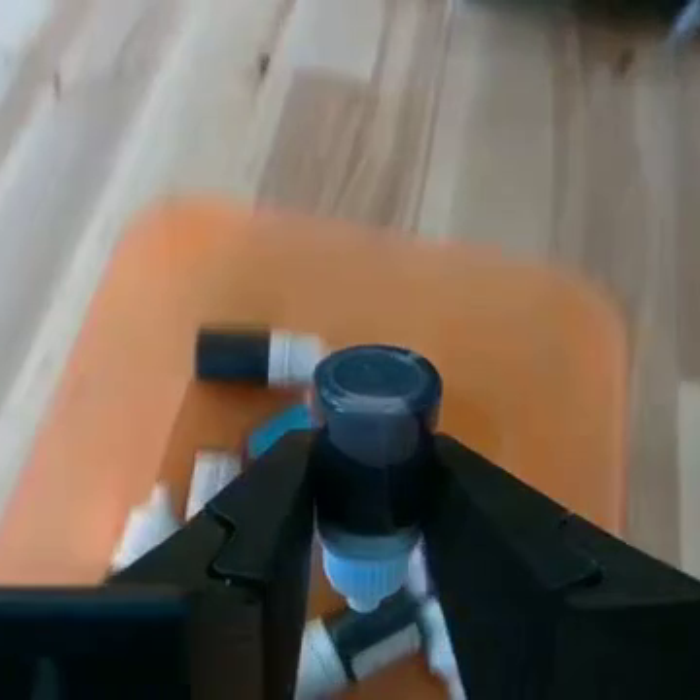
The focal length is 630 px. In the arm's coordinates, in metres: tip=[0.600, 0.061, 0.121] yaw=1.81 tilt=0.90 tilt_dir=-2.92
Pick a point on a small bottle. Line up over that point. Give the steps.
Small bottle: pixel (372, 432)
Spot straight below the gripper: (377, 465)
Offset right in the image: about -0.003 m
Offset up in the image: about -0.005 m, after correcting for the viewing angle (in raw pixels, the point is above the landing spot)
Image right, in the arm's axes = (cos(yaw), sin(yaw)) = (cos(1.81), sin(1.81)) = (-0.237, 0.972)
Image up, in the arm's axes = (-sin(yaw), cos(yaw)) = (-0.972, -0.237)
Move = offset right * image right + offset up * image up = -0.003 * (-0.237, 0.972) + (-0.005) * (-0.972, -0.237) = (0.006, -0.002) m
New position = tip + move = (0.600, 0.061) + (0.006, -0.002) = (0.606, 0.059) m
Distance to move = sqrt(0.006^2 + (-0.002)^2) = 0.006 m
Lined up before the move (within 0.02 m)? 0.006 < 0.02, so yes
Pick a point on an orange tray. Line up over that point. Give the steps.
Orange tray: pixel (549, 391)
Spot straight below the gripper: (377, 465)
Offset right in the image: about 0.070 m
Offset up in the image: about 0.061 m
Image right, in the arm's axes = (cos(yaw), sin(yaw)) = (cos(1.81), sin(1.81)) = (-0.237, 0.972)
Image up, in the arm's axes = (-sin(yaw), cos(yaw)) = (-0.972, -0.237)
Move = offset right * image right + offset up * image up = 0.070 * (-0.237, 0.972) + 0.061 * (-0.972, -0.237) = (-0.076, 0.054) m
New position = tip + move = (0.600, 0.061) + (-0.076, 0.054) = (0.524, 0.115) m
Distance to move = sqrt((-0.076)^2 + 0.054^2) = 0.093 m
Lined up before the move (within 0.02 m)? 0.093 >= 0.02, so no
